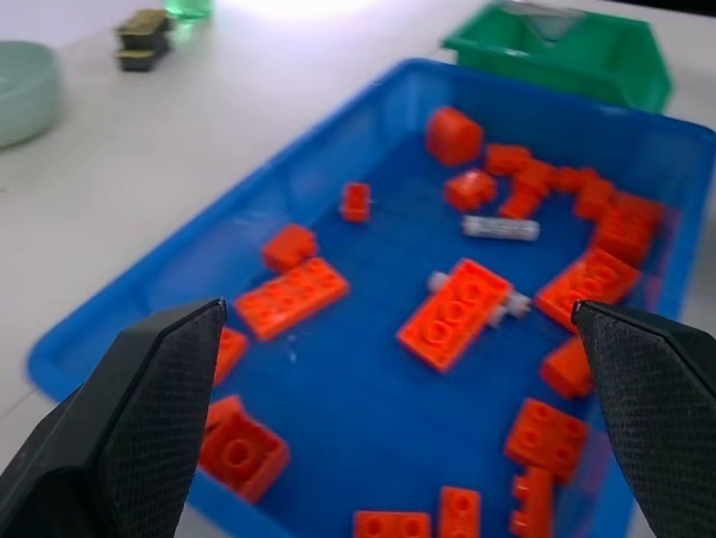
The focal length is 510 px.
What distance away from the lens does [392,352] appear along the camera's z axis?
0.906 ft

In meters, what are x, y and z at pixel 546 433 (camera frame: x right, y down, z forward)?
(0.086, 0.075, 0.229)

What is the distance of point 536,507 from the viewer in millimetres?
203

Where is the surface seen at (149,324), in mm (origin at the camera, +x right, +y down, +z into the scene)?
(-33, 9, 79)

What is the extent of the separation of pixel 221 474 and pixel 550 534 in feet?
0.447

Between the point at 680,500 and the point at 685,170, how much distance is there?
0.323 metres

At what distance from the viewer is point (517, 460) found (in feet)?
0.741

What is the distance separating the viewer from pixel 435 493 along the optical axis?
0.219 meters

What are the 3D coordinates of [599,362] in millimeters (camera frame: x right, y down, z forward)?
(45, 17, 93)

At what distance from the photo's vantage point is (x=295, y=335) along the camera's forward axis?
28.3 cm

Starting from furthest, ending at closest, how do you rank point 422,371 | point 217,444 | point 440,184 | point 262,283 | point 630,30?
point 630,30 > point 440,184 > point 262,283 > point 422,371 > point 217,444

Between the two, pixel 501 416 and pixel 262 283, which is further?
pixel 262 283

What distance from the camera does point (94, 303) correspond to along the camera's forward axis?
0.746 ft

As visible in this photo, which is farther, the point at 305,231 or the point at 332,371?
the point at 305,231

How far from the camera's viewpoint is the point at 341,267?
32.0 cm

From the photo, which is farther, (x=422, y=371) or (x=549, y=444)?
(x=422, y=371)

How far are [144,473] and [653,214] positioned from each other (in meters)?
0.346

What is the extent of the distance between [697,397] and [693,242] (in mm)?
228

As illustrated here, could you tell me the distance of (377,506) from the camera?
0.215 meters

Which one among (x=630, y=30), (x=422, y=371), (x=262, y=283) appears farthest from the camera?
(x=630, y=30)

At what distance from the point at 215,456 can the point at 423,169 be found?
261mm

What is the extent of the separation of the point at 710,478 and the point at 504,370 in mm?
206

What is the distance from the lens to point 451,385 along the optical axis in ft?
0.854
